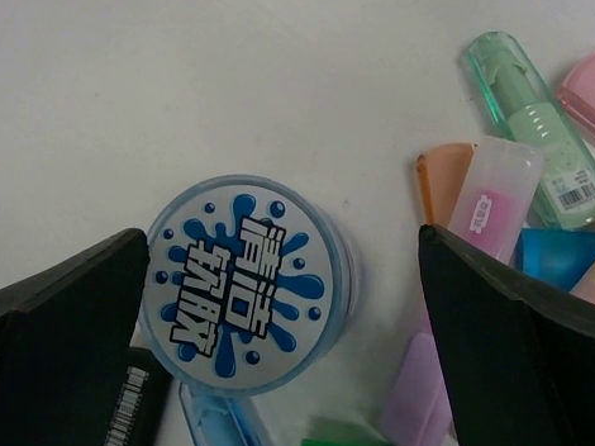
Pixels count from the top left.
### For horizontal alignment with the stationary gripper, must the round blue-and-white tub seen at (247, 281) be moved to the left?
no

### To get to the round blue-and-white tub seen at (247, 281), what vertical direction in the photo does the blue pen seen at (224, 430) need to move in?
up

### Which sideways direction, as seen in the image, moves the gripper away from the blue pen seen at (224, 430)?
right

